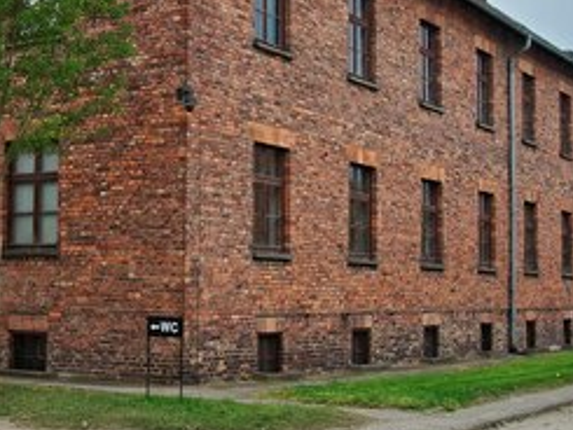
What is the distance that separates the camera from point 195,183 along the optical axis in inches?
612

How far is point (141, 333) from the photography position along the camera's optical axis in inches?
612

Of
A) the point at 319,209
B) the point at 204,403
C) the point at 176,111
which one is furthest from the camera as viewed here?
the point at 319,209

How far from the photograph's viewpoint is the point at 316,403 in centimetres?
1385

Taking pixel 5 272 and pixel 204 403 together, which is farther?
pixel 5 272

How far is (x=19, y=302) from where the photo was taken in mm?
16559

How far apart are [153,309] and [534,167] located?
49.6ft

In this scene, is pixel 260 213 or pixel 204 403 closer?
pixel 204 403

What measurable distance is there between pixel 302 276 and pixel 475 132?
8.41 m

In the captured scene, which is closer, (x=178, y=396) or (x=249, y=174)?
(x=178, y=396)

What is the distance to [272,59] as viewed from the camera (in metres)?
17.6

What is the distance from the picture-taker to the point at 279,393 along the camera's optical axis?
14.7 metres

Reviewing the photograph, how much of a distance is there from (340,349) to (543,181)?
11.5 metres

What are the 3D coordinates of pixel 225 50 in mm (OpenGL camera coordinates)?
(-866, 2344, -16324)

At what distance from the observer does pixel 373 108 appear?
2059 centimetres

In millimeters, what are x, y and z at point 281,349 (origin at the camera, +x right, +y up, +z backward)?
(-79, -2016, -17435)

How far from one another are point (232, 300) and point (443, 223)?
7.89m

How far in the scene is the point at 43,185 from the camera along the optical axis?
16734 millimetres

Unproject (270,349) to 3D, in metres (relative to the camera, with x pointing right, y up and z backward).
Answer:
(-0.25, -2.01, -17.37)

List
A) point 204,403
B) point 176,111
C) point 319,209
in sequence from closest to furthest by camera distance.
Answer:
point 204,403
point 176,111
point 319,209

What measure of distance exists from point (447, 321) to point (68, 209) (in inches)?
370

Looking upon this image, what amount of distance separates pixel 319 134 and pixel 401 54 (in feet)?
12.3

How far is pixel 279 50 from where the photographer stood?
17.7 meters
